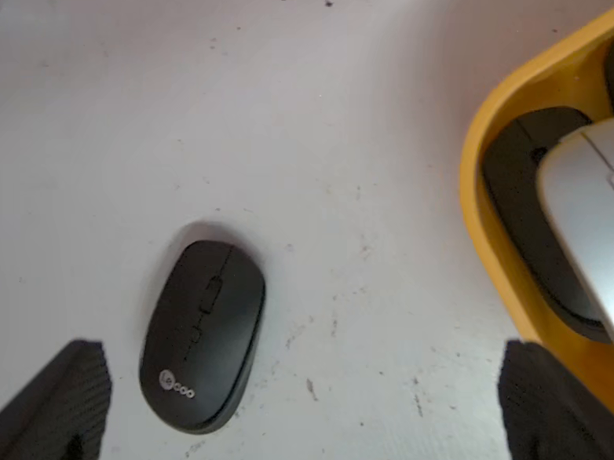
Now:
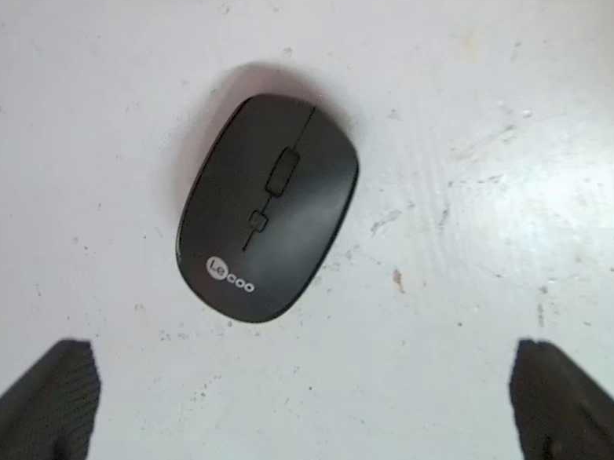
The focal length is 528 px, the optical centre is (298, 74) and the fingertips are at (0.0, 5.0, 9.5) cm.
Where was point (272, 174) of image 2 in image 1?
[204, 297]
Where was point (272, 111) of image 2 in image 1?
[203, 251]
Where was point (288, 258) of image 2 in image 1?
[217, 364]
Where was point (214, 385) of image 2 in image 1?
out of view
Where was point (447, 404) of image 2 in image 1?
out of view
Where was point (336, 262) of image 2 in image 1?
[263, 378]
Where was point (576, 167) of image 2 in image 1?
[414, 272]
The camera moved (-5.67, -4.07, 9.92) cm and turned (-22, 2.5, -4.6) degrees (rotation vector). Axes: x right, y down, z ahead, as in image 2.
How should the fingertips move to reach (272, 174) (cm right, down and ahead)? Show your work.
Same point in image 1: (204, 297)
Lens distortion: small, but non-square pixels can throw off triangulation
Depth ≈ 19.4 cm
Right of the camera ≈ -1.0 cm
Down from the camera ≈ 3.4 cm
From the fingertips = (right, down, depth) - fingertips = (-1.0, 3.4, 19.4) - (0.0, 5.0, 9.5) = (-1.0, -1.6, 9.9) cm
Would closing now pinch that exact spot? no
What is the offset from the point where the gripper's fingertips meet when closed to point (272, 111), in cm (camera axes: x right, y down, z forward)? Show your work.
Same point in image 1: (203, 251)
Lens distortion: small
With the camera's turn undone = (203, 251) rotated by (22, -2.5, 4.6) degrees = (179, 34)
Disparity in x = 179 - 272 = -93 px
Pixels from centre = 179 - 298 = -119 px
Depth = (focal length × move right - pixels from centre × move ahead) / disparity = (528 × (-5.67) - (-119) × 9.92) / (-93) = (-2993.76 - (-1180.48)) / (-93) = -1813.28 / (-93) = 19.5 cm
Right of the camera ≈ -1.0 cm
Down from the camera ≈ 1.2 cm
From the fingertips = (right, down, depth) - fingertips = (-1.0, 1.2, 19.5) - (0.0, 5.0, 9.5) = (-1.0, -3.8, 10.0) cm
Would closing now pinch that exact spot? no
